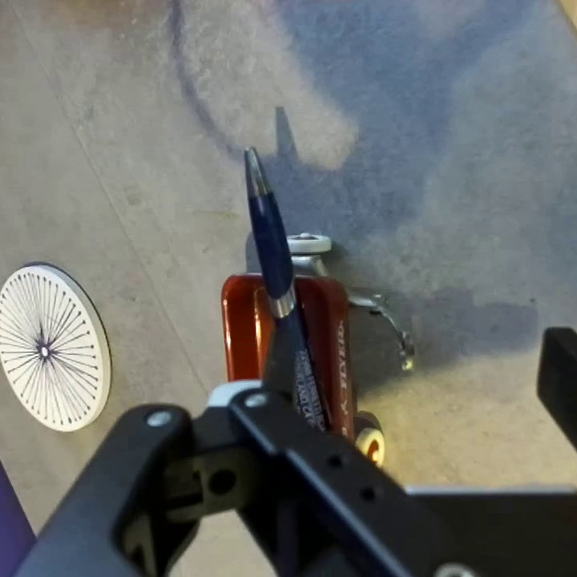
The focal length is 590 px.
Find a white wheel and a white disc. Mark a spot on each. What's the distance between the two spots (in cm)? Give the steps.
White wheel: at (305, 243), depth ≈ 24.2 cm
White disc: at (49, 331), depth ≈ 35.6 cm
Difference in the image plane ≈ 16.2 cm
Depth difference = 35.6 − 24.2 = 11.4 cm
Distance = √(difference in the image plane² + depth difference²) = √(16.2² + 11.4²) = 19.8 cm
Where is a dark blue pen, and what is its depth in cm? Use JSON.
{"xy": [266, 221], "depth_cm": 19.9}
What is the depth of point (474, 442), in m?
0.231
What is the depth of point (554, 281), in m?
0.204
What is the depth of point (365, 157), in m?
0.233
